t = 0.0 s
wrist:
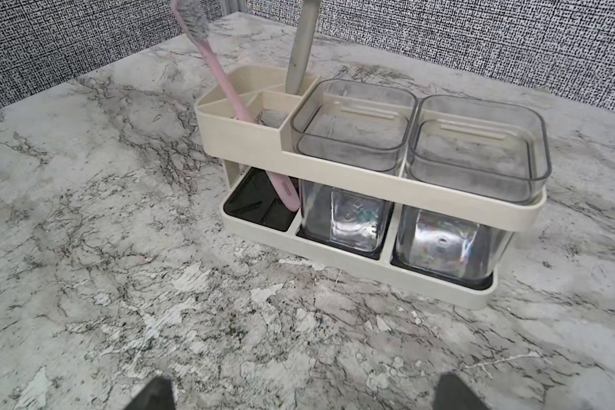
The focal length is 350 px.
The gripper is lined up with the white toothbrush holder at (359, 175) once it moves 3.3 centimetres to the right and 0.1 centimetres up.
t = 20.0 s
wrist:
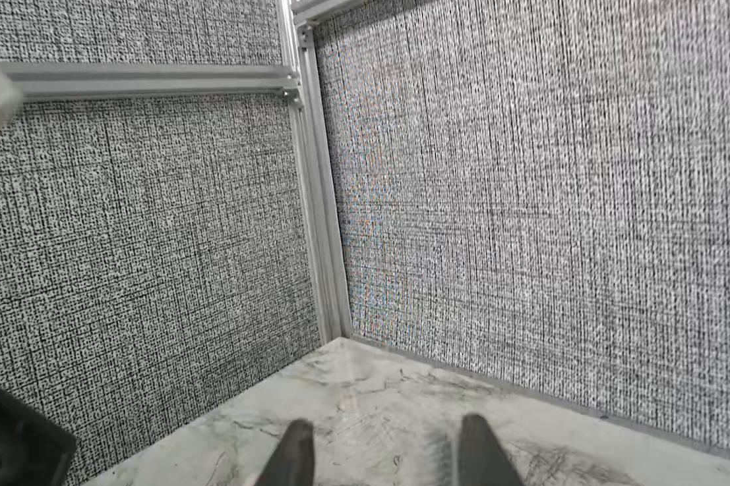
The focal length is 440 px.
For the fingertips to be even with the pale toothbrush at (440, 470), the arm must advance 20.0 centimetres.
